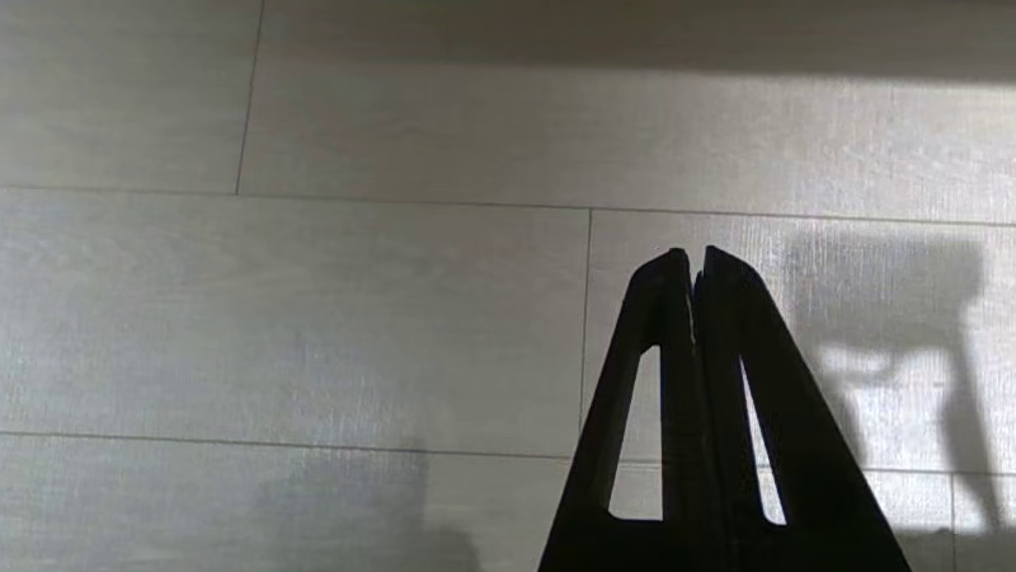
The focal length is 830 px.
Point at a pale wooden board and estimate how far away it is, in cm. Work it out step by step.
Position in the image: (328, 323)
Edge pixels: (186, 437), (197, 197)
Span in pixels = √((197 − 186)² + (437 − 197)²) = 240 px
True span ≈ 19.0 cm
Distance = focal length × true span / span in pixels = 830 × 19.0 / 240 = 65.7 cm
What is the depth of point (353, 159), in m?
0.665
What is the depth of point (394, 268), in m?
0.649
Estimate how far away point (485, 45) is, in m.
0.683
